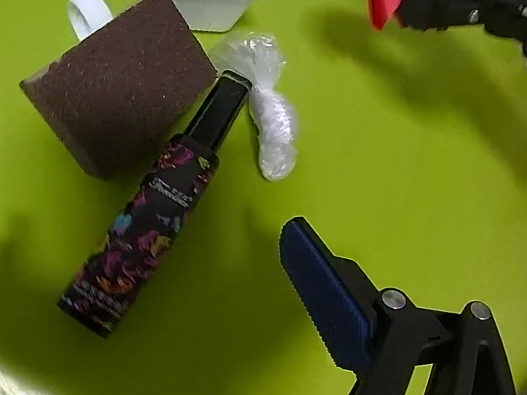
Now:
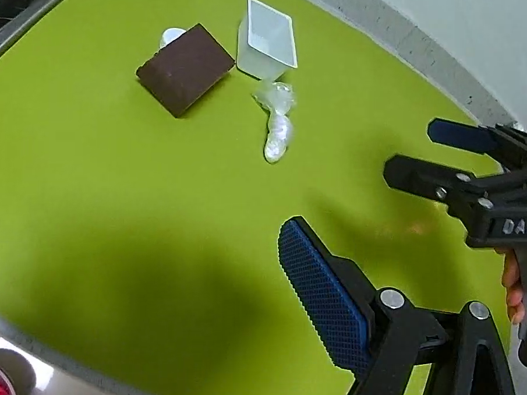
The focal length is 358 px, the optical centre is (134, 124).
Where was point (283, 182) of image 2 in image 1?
[305, 203]
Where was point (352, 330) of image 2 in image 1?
on the gripper
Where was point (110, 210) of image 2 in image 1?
[44, 388]
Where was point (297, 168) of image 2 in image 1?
[318, 166]
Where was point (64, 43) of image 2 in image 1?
out of view
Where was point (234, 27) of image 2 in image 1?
out of view
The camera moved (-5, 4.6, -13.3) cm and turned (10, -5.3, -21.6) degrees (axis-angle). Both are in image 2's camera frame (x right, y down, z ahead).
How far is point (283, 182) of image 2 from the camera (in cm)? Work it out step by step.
Same point in image 1: (305, 203)
Lens distortion: too large to triangulate
Estimated depth ≈ 27.0 cm
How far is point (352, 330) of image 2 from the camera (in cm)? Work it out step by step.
Same point in image 1: it moves with the camera, so can't triangulate
Estimated depth ≈ 6.0 cm
